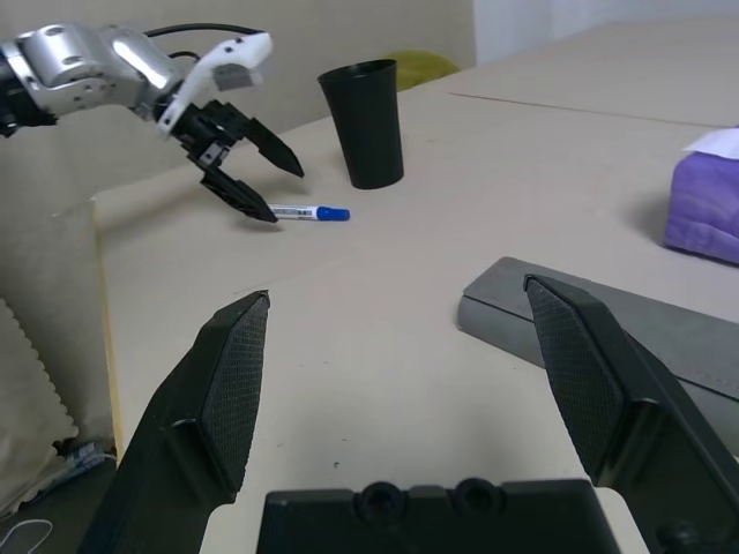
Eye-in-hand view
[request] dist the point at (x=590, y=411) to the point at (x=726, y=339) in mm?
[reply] approximately 180mm
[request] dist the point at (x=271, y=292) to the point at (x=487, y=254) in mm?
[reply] approximately 180mm
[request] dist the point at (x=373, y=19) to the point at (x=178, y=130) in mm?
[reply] approximately 893mm
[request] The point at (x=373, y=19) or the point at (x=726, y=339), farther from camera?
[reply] the point at (x=373, y=19)
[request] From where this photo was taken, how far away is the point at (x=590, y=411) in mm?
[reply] approximately 92mm
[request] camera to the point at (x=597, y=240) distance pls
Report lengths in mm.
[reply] approximately 355mm
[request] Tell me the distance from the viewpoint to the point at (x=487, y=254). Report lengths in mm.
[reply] approximately 367mm
